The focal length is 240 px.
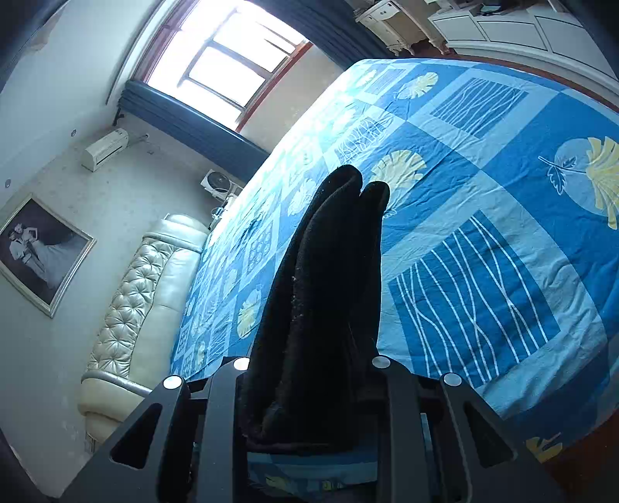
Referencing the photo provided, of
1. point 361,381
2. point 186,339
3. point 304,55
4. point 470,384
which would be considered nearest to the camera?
point 361,381

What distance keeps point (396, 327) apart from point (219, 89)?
3.592 metres

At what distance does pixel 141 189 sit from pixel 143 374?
2.134 metres

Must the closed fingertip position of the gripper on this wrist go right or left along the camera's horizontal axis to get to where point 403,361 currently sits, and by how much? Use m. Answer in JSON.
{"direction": "right", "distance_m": 0.094}

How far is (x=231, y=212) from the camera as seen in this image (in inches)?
66.27

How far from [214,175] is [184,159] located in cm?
68.2

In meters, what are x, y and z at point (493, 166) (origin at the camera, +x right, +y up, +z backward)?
(0.225, 0.115, -0.215)

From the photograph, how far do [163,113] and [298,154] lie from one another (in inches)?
112.55

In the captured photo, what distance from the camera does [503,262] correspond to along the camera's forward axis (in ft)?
0.575

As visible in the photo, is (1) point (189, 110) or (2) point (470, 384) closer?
(2) point (470, 384)

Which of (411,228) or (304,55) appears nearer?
(411,228)

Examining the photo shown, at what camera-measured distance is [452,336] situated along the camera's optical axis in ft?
0.627

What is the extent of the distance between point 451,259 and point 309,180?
1.733 feet

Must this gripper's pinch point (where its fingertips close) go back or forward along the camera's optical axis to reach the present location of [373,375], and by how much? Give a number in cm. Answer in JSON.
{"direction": "back", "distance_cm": 5.5}

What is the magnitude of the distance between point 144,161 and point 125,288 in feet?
6.800

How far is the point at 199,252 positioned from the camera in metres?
1.907

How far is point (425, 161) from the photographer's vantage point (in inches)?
12.63

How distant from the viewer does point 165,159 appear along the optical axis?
2.727 meters

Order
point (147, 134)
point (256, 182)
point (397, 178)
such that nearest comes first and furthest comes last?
point (397, 178) < point (256, 182) < point (147, 134)

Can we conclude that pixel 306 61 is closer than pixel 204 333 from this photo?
No

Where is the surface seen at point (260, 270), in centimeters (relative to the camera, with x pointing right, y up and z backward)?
(-14.7, -3.4, -66.2)

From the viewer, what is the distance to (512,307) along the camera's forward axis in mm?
152

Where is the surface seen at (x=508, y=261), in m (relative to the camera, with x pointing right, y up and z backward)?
(0.188, -0.003, -0.171)

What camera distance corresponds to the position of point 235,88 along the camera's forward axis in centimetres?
253.3

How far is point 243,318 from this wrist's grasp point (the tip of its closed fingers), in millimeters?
528

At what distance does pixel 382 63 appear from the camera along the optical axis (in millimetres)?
746

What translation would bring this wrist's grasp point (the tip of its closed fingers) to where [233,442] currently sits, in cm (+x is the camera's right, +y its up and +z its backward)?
(-2.1, -0.9, 8.6)
